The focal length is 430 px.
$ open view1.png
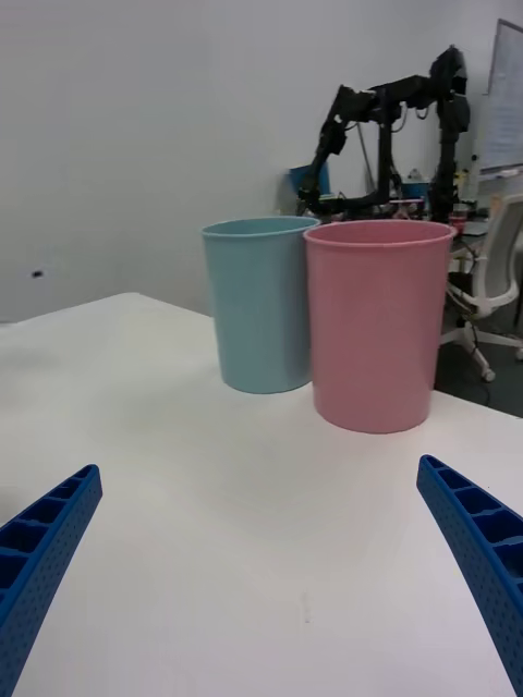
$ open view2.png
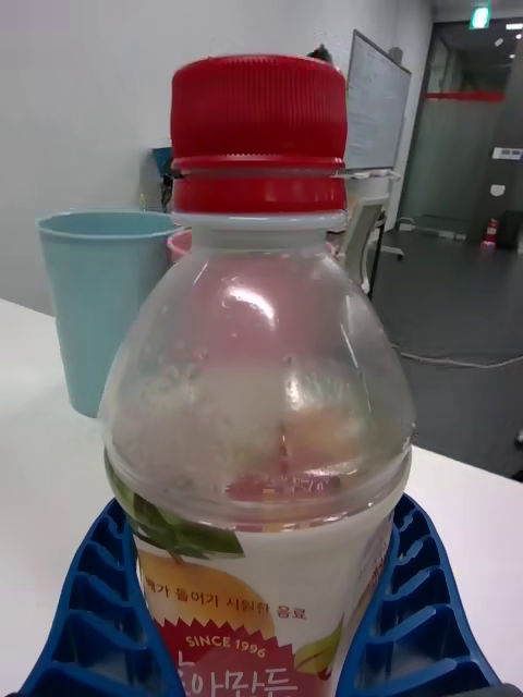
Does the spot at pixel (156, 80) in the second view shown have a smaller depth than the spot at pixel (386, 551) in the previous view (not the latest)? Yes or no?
no
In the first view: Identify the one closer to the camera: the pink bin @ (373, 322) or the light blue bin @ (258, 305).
the pink bin
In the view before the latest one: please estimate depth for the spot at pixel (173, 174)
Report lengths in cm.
172.0 cm
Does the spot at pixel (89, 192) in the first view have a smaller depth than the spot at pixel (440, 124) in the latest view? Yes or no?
yes
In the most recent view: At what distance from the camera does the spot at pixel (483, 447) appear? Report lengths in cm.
186.1 cm
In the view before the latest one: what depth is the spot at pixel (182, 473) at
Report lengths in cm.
46.0 cm
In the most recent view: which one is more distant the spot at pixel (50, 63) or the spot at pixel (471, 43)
the spot at pixel (471, 43)
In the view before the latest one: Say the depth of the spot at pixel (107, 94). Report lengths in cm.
146.0 cm
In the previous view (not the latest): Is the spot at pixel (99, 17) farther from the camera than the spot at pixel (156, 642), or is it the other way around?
the spot at pixel (99, 17)
